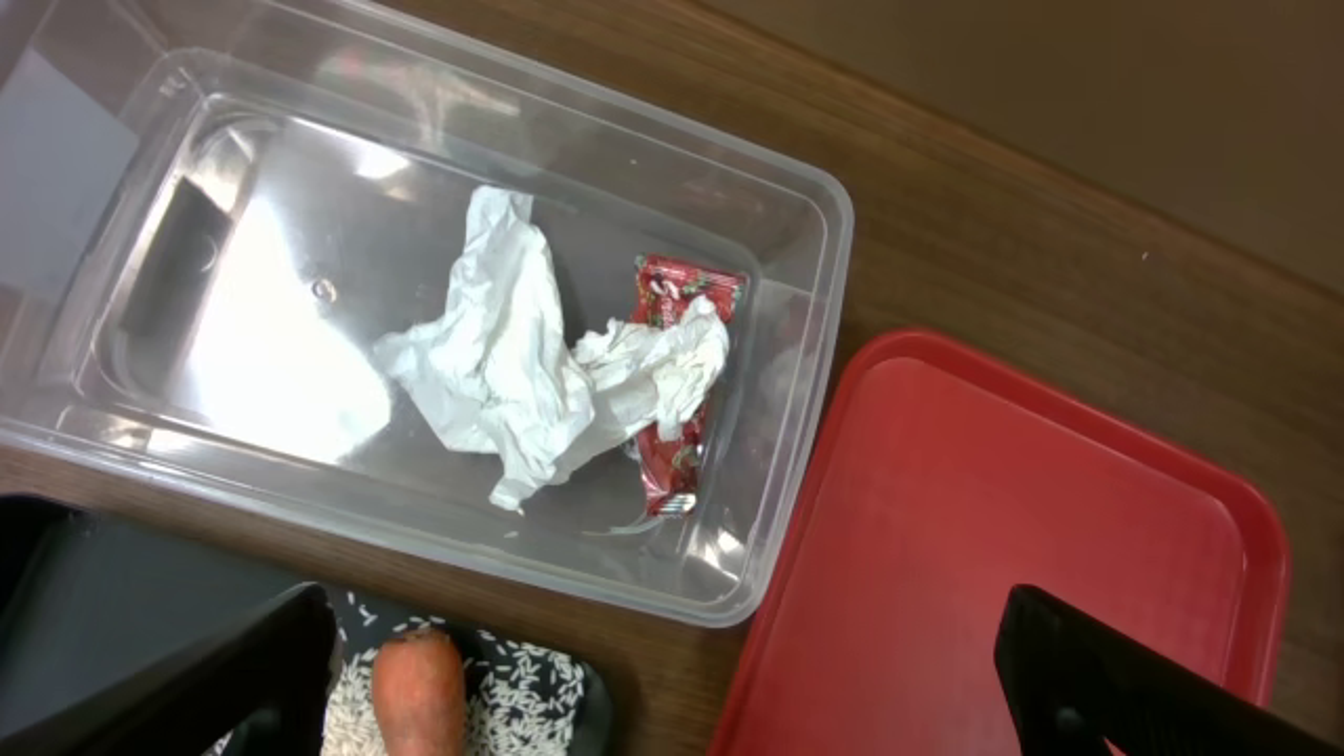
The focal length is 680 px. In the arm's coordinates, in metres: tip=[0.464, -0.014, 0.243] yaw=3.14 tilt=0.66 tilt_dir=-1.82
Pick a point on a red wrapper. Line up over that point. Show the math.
Red wrapper: pixel (675, 282)
Spot straight below the gripper: (575, 536)
Error right in the picture ≈ 0.045 m
Error up in the picture ≈ 0.126 m
Picture right, in the arm's axes = (cos(yaw), sin(yaw)) = (cos(3.14), sin(3.14)) = (-1.000, 0.002)
Picture up, in the arm's axes = (-sin(yaw), cos(yaw)) = (-0.002, -1.000)
Move = error right × picture right + error up × picture up = 0.045 × (-1.000, 0.002) + 0.126 × (-0.002, -1.000) = (-0.045, -0.126) m
New position = tip + move = (0.464, -0.014) + (-0.045, -0.126) = (0.419, -0.140) m
Length of the move = √((-0.045)² + (-0.126)²) = 0.134 m
Lined up already (within 0.02 m)? 0.134 ≥ 0.02, so no
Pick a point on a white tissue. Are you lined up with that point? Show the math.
White tissue: pixel (519, 400)
Spot straight below the gripper: (575, 536)
Error right in the picture ≈ -0.029 m
Error up in the picture ≈ 0.062 m
Picture right, in the arm's axes = (cos(yaw), sin(yaw)) = (cos(3.14), sin(3.14)) = (-1.000, 0.002)
Picture up, in the arm's axes = (-sin(yaw), cos(yaw)) = (-0.002, -1.000)
Move = error right × picture right + error up × picture up = -0.029 × (-1.000, 0.002) + 0.062 × (-0.002, -1.000) = (0.029, -0.062) m
New position = tip + move = (0.464, -0.014) + (0.029, -0.062) = (0.493, -0.076) m
Length of the move = √(0.029² + (-0.062)²) = 0.068 m
Lined up (within 0.02 m)? 0.068 ≥ 0.02, so no
